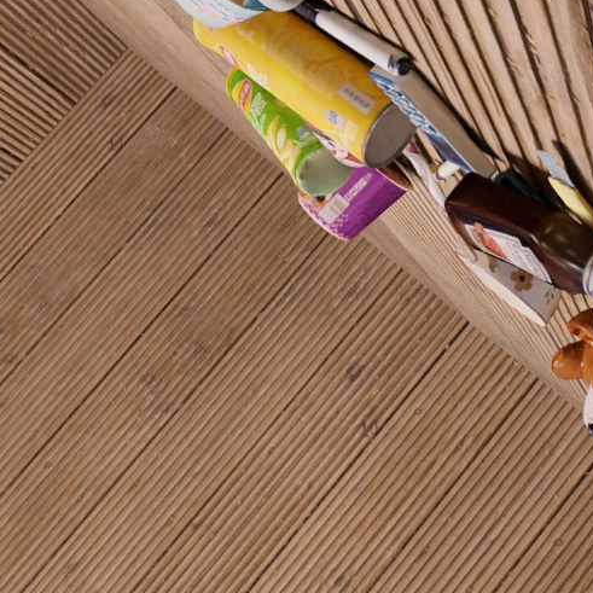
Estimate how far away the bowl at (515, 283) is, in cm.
107.6
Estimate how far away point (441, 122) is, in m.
0.849
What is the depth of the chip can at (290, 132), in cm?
125.0
